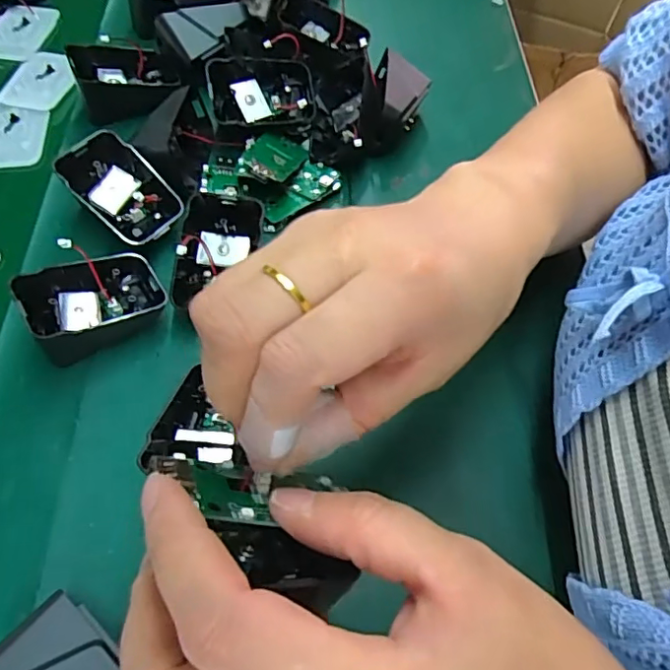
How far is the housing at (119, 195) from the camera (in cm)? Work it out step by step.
Edges: (76, 144), (166, 233)
True size ≈ 7.5 cm
Size in pixels = √((166 − 76)² + (233 − 144)²) = 127 px
Focal length ≈ 560 px
Depth = focal length × true size ÷ size in pixels = 560 × 7.5 ÷ 127 = 33.1 cm
